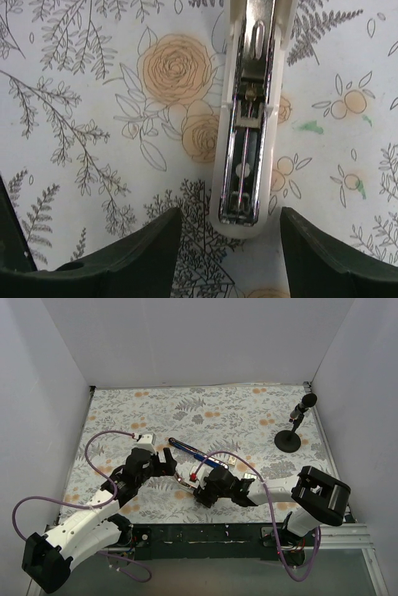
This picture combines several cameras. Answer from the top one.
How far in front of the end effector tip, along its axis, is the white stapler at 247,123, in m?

0.020 m along the approach axis.

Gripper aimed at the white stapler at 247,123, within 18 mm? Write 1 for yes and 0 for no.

0

